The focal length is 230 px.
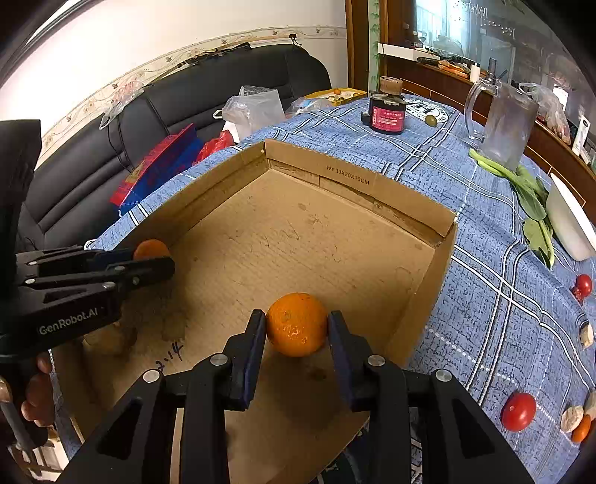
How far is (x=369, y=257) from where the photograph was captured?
0.167 meters

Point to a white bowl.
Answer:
[570,223]

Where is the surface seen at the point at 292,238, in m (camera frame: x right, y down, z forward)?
(-0.001, -0.014, 0.183)

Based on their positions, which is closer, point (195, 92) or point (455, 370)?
point (455, 370)

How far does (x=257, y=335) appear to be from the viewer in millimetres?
91

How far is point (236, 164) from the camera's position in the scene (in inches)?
8.38

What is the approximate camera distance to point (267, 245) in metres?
0.181

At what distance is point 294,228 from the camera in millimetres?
189

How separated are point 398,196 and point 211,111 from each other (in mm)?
959

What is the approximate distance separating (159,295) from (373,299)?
164mm

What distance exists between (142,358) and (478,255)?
0.963ft

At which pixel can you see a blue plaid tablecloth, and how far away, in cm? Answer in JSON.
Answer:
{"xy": [484, 231], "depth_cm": 16.5}

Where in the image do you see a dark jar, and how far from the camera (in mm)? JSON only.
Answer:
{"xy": [387, 112], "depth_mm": 261}

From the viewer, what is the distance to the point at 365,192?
0.600 ft

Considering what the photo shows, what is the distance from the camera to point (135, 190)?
48.9 centimetres

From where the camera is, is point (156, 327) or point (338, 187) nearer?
point (156, 327)

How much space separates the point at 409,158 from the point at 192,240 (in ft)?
0.885

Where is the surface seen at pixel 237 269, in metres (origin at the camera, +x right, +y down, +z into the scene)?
(-0.044, 0.010, 0.170)

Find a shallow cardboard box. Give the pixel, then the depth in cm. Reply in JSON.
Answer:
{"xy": [291, 238], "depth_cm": 18.3}

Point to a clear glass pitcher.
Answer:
[503, 123]

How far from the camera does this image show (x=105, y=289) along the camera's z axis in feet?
0.259

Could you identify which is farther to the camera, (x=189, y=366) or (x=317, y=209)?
(x=317, y=209)
